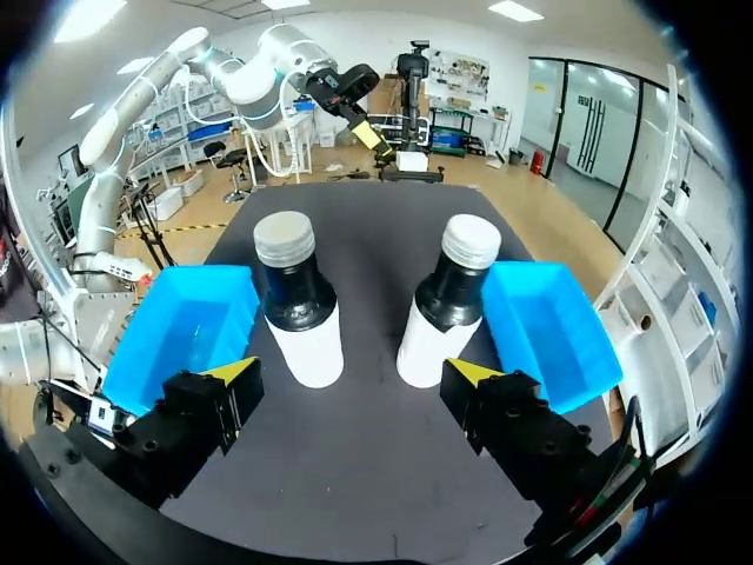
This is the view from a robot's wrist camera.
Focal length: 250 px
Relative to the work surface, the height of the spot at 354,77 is 12 inches.
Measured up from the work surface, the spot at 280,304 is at 6 inches.
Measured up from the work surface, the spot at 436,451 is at 0 inches.
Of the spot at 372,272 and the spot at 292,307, the spot at 292,307 is higher.
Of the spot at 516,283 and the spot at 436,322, the spot at 436,322 is higher.
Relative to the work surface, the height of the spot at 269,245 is 8 inches.
